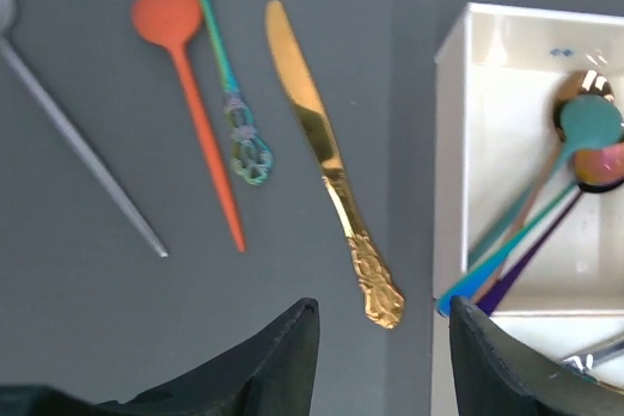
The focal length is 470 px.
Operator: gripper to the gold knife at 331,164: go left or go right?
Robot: Left.
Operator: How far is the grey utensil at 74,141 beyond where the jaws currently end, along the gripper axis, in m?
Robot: About 0.154 m.
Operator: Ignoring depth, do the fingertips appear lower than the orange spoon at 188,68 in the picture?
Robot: Yes.
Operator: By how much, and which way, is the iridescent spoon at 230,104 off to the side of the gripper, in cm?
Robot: 10.0 cm to the left.
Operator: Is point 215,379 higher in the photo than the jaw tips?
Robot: No.
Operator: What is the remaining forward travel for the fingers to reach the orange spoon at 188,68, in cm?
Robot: About 19.3 cm.
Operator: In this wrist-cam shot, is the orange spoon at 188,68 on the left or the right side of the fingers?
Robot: Left.
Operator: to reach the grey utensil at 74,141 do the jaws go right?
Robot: No.
